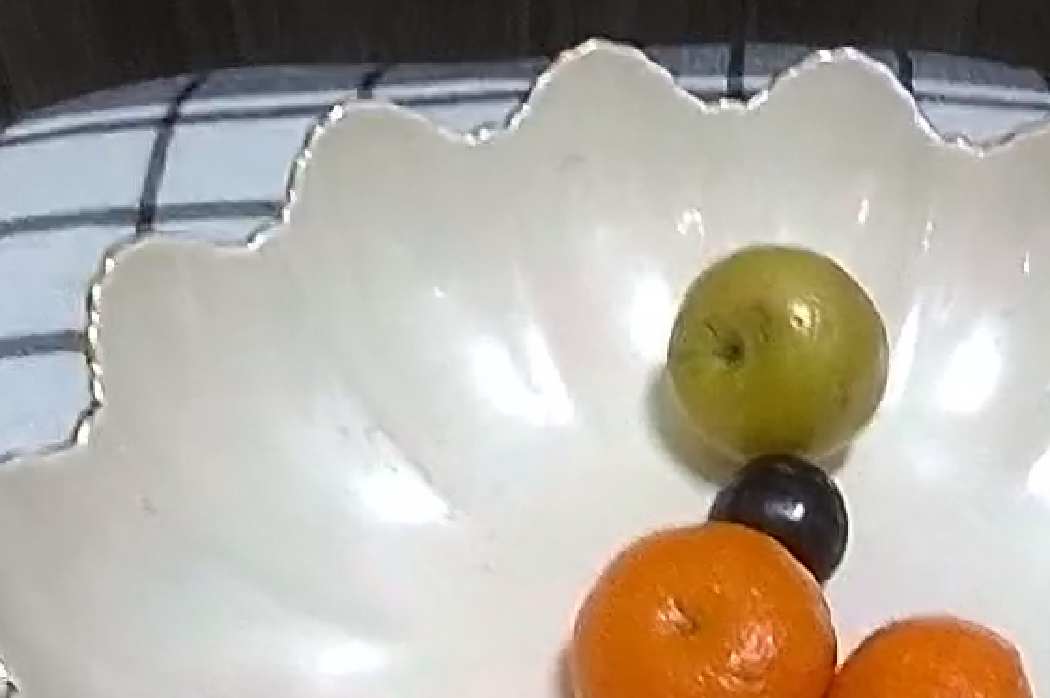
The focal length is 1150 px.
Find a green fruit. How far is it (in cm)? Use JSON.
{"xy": [778, 344], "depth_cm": 22.3}
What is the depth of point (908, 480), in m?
0.250
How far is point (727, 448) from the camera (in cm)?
23.6
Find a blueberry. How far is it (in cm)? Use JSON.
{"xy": [778, 495], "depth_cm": 21.6}
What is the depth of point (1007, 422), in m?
0.251
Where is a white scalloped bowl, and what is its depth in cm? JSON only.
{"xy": [352, 469], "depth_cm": 24.1}
